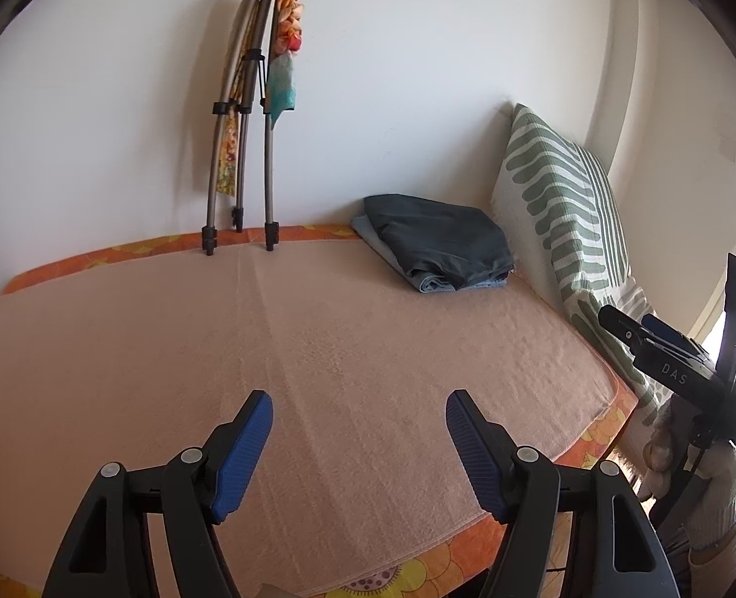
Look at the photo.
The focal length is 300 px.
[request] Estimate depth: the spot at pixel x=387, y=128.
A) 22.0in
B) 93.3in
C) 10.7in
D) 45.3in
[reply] A)
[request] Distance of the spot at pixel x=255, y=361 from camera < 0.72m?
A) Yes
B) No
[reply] A)
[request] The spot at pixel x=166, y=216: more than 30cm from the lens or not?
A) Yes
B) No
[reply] A)
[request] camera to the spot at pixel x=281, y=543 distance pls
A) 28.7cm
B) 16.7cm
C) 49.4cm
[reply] B)
